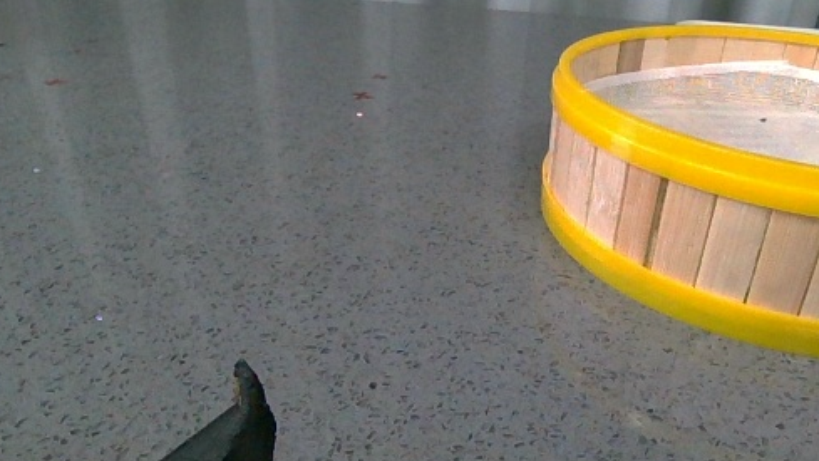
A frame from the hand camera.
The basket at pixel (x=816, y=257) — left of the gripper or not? no
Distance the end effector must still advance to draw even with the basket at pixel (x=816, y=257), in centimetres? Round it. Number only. 11
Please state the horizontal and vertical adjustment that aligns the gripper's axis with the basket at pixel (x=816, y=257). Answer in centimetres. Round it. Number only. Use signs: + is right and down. 10, 3
